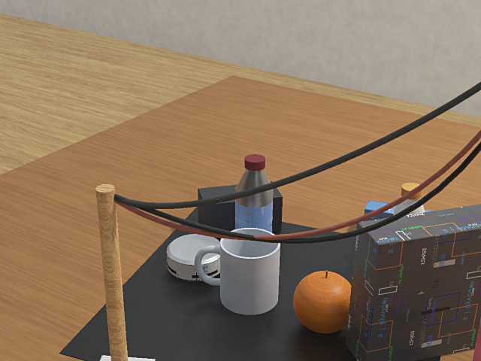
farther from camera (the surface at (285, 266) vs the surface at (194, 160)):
the surface at (194, 160)
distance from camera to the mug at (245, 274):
35.7 in
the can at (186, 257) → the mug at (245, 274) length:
4.9 in
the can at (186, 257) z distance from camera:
39.2 in
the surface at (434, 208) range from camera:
47.9 in
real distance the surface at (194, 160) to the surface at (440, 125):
23.1 in
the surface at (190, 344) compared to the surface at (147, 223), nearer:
the surface at (190, 344)
